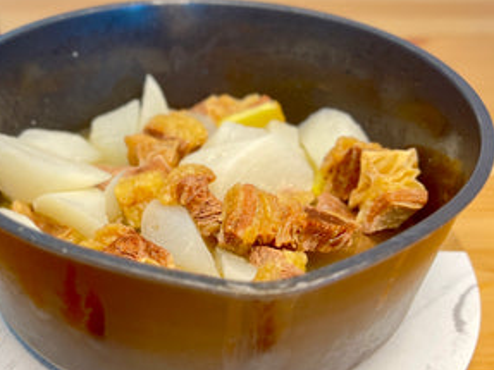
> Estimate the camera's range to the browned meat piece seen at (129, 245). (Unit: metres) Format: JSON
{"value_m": 0.444}
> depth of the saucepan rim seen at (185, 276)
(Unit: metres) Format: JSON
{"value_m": 0.383}
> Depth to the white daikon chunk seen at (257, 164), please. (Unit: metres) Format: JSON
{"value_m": 0.508}
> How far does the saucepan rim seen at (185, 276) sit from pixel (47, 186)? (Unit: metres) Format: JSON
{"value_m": 0.136}
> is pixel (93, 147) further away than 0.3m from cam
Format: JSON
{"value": true}
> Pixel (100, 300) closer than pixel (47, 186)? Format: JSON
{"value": true}
